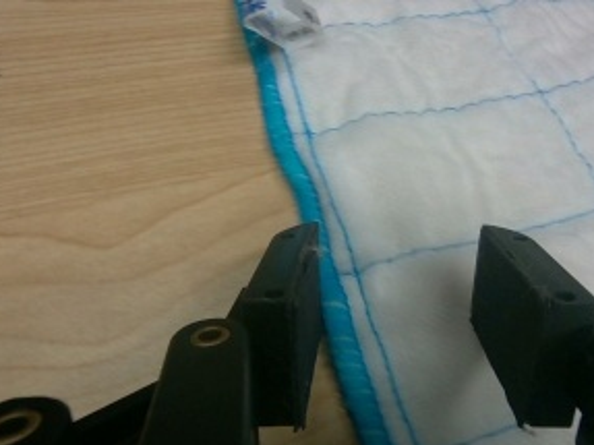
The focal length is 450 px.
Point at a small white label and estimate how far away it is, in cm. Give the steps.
Location: (282, 19)
Edge pixels: (245, 23), (319, 23)
Apparent size = 319 - 245 = 74 px
Physical size ≈ 2.6 cm
Depth = focal length * physical size / apparent size = 450 * 2.6 / 74 = 15.8 cm
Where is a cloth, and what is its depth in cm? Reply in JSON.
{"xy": [582, 123], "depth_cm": 14.8}
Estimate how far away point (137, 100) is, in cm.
13.5
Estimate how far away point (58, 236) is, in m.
0.111
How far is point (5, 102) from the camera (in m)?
0.130
